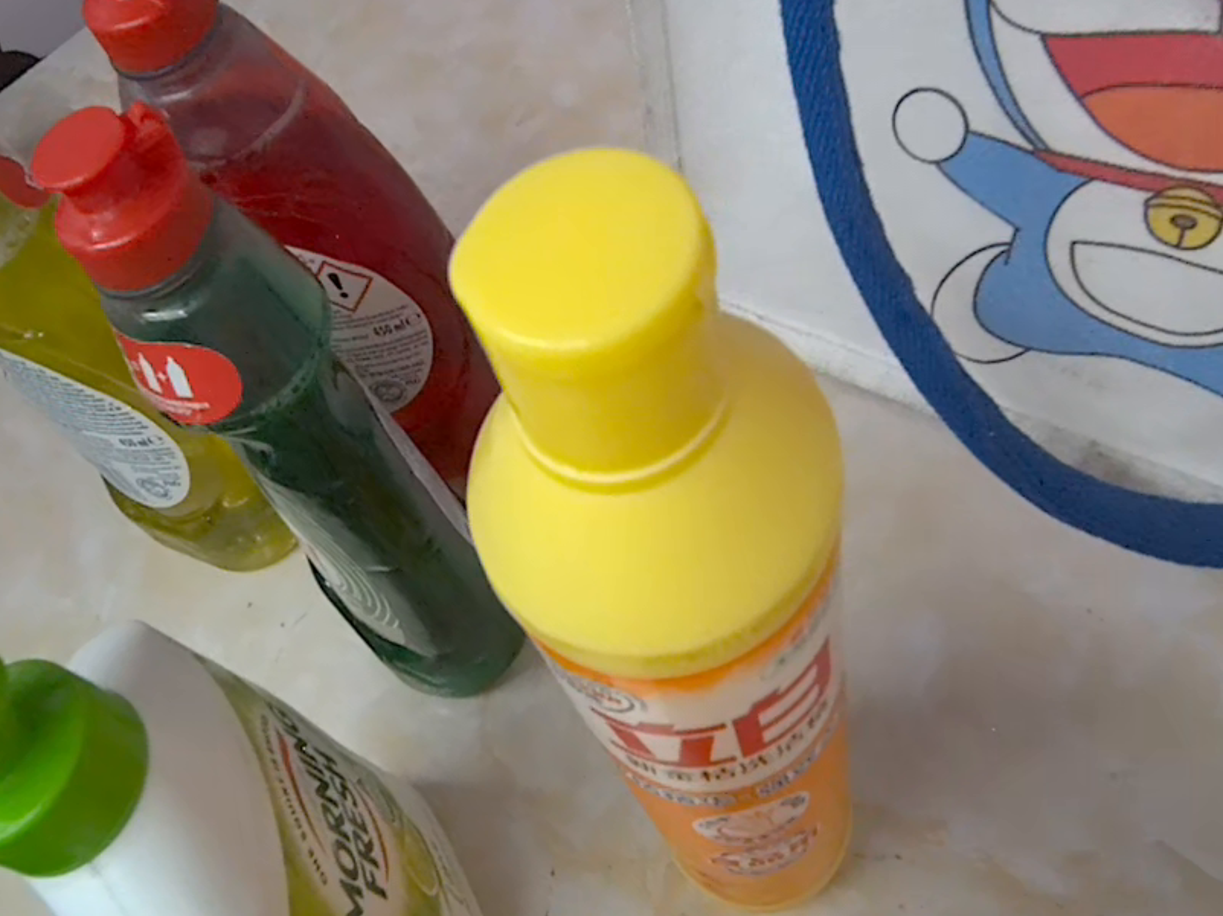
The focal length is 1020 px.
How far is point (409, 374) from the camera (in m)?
0.348
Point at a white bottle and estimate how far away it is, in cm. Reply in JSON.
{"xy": [246, 874], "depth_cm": 18.8}
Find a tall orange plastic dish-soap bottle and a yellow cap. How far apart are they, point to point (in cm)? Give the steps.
Tall orange plastic dish-soap bottle: pixel (653, 493), depth ≈ 12.6 cm
Yellow cap: pixel (581, 258), depth ≈ 11.1 cm
Offset in the image plane ≈ 2.5 cm
Depth offset = 12.6 - 11.1 = 1.5 cm
Straight-line distance = √(offset in the image plane² + depth offset²) = √(2.5² + 1.5²) = 2.9 cm
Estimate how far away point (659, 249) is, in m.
0.109
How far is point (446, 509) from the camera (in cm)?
29.2
